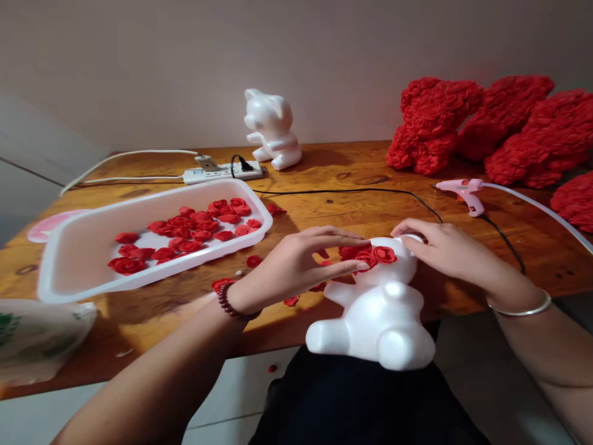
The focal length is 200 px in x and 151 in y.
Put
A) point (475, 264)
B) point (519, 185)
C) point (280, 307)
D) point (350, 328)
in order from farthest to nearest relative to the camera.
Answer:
point (519, 185) > point (280, 307) > point (350, 328) > point (475, 264)

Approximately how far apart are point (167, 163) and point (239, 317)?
0.632 metres

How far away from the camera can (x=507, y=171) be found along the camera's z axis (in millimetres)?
355

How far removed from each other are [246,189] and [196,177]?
0.642ft

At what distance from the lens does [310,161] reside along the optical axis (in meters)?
0.572

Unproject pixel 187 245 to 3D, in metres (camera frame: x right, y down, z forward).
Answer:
(-0.177, 0.053, 0.396)

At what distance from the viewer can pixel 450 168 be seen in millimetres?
452

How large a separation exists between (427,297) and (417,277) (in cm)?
4.5

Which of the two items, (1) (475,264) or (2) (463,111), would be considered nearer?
(1) (475,264)

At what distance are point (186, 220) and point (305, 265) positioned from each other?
0.317 metres

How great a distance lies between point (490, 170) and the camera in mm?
391

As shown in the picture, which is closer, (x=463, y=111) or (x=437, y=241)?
(x=437, y=241)

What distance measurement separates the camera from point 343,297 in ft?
0.760

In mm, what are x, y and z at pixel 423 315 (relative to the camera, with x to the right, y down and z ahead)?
(181, 179, 241)

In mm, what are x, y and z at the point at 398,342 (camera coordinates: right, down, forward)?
(83, 132, 142)

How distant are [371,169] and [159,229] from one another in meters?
0.497

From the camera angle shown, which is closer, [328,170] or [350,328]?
[350,328]

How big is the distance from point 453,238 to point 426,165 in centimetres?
35.7

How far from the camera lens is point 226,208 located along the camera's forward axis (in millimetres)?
447

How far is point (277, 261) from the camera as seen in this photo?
8.00 inches

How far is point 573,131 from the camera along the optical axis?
0.242m

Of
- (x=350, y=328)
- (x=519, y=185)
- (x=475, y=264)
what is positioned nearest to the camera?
(x=475, y=264)

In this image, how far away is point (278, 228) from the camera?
0.420 meters
